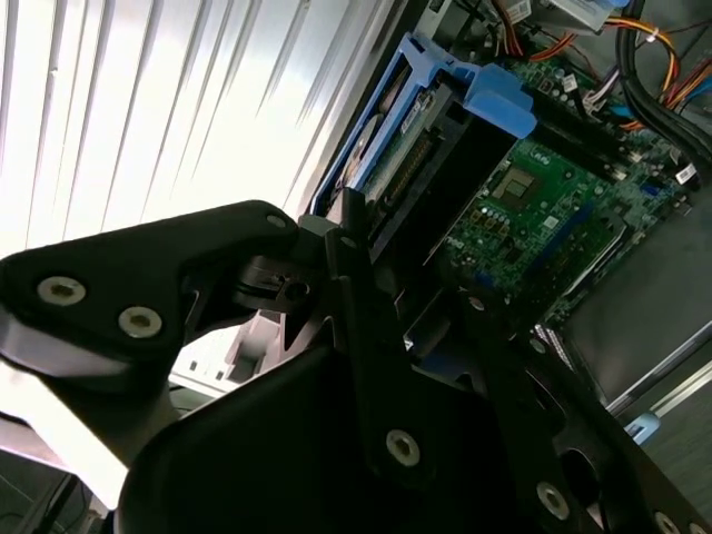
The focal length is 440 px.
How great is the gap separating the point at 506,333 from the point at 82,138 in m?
0.500

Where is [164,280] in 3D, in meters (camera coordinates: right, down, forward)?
(-0.034, 0.003, 0.078)

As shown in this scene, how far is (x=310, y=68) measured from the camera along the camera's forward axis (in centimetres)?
41.8

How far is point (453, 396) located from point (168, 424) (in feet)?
0.171

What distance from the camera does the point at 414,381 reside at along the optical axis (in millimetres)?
80

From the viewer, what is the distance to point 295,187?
1.582 feet

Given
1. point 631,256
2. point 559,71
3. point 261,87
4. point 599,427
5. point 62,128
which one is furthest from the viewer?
point 631,256

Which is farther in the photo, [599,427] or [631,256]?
[631,256]

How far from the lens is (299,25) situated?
15.70 inches

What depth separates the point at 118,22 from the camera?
40.3 cm

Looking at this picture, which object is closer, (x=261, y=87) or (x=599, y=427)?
(x=599, y=427)

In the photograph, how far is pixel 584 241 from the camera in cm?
43.8

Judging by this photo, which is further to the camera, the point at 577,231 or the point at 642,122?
the point at 577,231

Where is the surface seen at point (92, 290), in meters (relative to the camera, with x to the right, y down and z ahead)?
(-0.042, 0.004, 0.069)

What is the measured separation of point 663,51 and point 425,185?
403mm

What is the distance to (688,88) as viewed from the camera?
34.7 cm

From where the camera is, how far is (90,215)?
510 millimetres

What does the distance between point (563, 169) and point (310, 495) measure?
45.9 cm

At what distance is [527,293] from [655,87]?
0.757 feet

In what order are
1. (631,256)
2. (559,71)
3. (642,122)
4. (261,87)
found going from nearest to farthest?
(642,122) < (559,71) < (261,87) < (631,256)

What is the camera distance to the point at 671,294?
0.418 meters

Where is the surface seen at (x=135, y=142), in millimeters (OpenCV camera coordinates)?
(-232, -128, 462)

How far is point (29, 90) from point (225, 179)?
20.7cm
